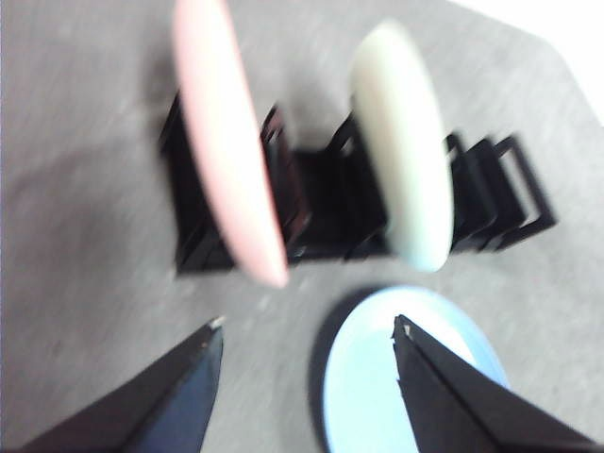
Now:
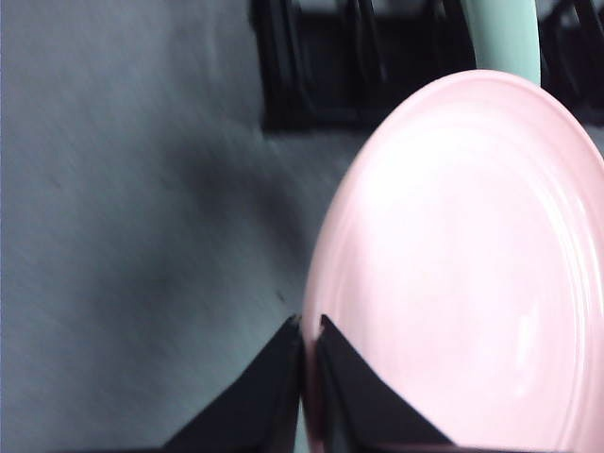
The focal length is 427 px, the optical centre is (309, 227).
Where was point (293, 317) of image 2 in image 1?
on the gripper
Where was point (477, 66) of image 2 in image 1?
[391, 217]
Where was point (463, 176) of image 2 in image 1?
hidden
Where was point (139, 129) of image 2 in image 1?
[31, 279]
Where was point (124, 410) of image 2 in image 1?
out of view
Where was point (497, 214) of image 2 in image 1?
hidden
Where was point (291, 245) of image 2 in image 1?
hidden
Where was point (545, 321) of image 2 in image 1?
out of view
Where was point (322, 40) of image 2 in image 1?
hidden
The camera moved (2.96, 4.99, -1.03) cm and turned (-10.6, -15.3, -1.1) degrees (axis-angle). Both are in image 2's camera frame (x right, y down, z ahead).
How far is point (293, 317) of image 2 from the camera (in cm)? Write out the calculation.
Match in image 1: it moves with the camera, so can't triangulate
Estimated depth ~ 11.9 cm
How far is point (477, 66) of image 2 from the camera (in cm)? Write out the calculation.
Match in image 1: (391, 217)
Lens distortion: small
Without the rotation = (391, 217) rotated by (10.6, 15.3, 1.1) degrees = (524, 134)
Disparity in y = 134 - 66 = 68 px
Pixels from centre = 134 - 227 = -93 px
Depth = (focal length * move down - pixels from centre * move ahead) / disparity = (427 * 4.99 - (-93) * (-1.03)) / 68 = (2130.73 - 95.79) / 68 = 2034.94 / 68 = 29.9 cm
